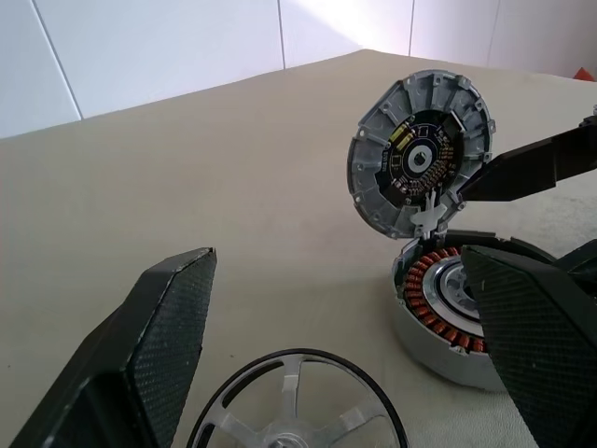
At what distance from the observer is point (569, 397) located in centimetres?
6.3

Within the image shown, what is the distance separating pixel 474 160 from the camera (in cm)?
18.9

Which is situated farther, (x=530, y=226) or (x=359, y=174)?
(x=530, y=226)

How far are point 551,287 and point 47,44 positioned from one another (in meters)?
0.601

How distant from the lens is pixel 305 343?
18.7cm

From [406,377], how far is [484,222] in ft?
0.497

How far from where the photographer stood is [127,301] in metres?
0.068

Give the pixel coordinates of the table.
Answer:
(187,187)

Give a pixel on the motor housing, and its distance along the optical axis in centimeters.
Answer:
(439, 322), 16.8 centimeters

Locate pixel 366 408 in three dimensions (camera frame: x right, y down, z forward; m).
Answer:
(0.027, 0.077, 0.154)

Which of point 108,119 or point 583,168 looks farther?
point 108,119

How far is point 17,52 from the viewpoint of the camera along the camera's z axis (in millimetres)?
453

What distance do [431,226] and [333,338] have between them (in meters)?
0.080

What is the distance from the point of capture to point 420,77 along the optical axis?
0.161 meters

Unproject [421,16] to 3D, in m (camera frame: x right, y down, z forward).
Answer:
(0.277, -0.489, 0.847)

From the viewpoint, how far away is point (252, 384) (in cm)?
16.4

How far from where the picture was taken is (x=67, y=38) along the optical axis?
18.78 inches

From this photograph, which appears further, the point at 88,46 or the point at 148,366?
the point at 88,46

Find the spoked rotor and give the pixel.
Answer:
(294, 411)

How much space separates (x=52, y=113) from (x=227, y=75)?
0.286 metres
